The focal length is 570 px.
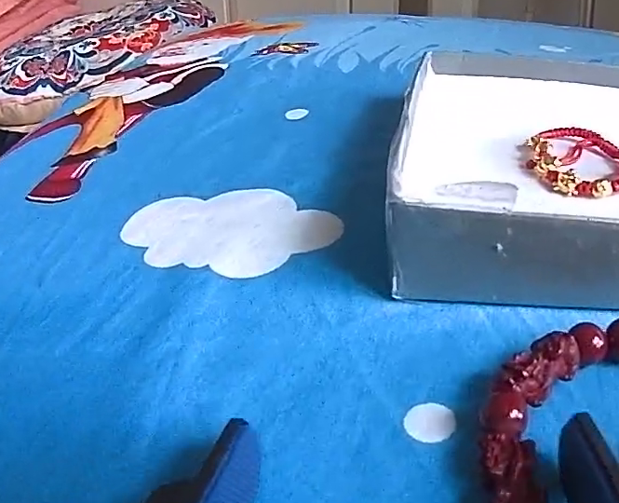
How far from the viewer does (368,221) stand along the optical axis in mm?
209

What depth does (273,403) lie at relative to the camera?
14.2 cm

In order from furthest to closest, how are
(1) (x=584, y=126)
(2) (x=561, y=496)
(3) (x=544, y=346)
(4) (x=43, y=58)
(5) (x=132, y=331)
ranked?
(4) (x=43, y=58)
(1) (x=584, y=126)
(5) (x=132, y=331)
(3) (x=544, y=346)
(2) (x=561, y=496)

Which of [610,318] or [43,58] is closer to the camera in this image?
[610,318]

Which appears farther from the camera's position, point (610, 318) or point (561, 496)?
point (610, 318)

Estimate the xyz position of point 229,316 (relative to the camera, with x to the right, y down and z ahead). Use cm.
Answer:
(-2.4, 1.9, 17.3)

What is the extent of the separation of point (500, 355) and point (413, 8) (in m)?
0.815

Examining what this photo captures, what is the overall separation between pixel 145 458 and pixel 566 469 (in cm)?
9.7

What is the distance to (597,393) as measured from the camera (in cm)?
13.0

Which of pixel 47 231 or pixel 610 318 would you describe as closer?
pixel 610 318

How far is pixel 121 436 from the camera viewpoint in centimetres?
13.7

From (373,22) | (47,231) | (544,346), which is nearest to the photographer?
(544,346)

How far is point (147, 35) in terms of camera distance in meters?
0.660

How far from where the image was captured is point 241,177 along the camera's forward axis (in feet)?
0.823

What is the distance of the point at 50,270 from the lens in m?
0.206

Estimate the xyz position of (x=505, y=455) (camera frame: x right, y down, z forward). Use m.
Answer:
(0.041, 0.043, 0.111)

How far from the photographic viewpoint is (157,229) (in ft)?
0.728

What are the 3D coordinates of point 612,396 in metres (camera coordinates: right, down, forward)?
(0.076, 0.037, 0.128)

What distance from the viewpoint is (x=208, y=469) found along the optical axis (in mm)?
96

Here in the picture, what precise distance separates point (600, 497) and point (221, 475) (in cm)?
6.6

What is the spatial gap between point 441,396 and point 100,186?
0.196 m

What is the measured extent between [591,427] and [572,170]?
0.517 feet
